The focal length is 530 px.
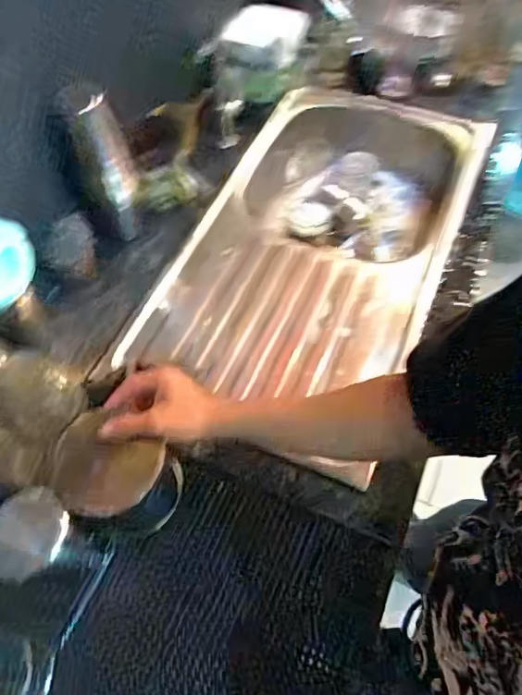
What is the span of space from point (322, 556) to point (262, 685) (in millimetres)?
148

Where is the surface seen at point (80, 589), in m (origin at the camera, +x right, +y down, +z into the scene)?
(-0.199, 0.266, 0.583)

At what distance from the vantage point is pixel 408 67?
104.1 cm

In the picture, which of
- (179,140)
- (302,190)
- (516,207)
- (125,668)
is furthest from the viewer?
(516,207)

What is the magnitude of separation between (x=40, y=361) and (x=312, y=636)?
0.430 metres

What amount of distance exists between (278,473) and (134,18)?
0.762 metres

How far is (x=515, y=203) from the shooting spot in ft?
5.733

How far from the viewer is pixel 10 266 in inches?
24.37

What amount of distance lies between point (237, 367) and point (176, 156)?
36.7 cm

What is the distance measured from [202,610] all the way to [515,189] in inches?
65.01

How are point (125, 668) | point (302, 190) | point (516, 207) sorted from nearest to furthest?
point (125, 668) < point (302, 190) < point (516, 207)

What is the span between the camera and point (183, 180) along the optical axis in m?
0.842

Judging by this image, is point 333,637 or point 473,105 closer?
point 333,637

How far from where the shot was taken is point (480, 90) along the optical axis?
1098 millimetres

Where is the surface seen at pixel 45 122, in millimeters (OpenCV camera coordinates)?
(-275, -288, 680)

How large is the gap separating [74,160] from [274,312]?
355mm

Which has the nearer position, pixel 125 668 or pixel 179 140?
pixel 125 668

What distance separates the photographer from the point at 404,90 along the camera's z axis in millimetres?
1038

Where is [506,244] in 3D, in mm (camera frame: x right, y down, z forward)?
(813, -341, 1757)

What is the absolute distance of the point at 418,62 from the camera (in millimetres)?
1044

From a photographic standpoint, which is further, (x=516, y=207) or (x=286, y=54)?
(x=516, y=207)

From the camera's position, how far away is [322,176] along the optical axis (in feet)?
3.427

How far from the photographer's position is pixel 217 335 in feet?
2.594
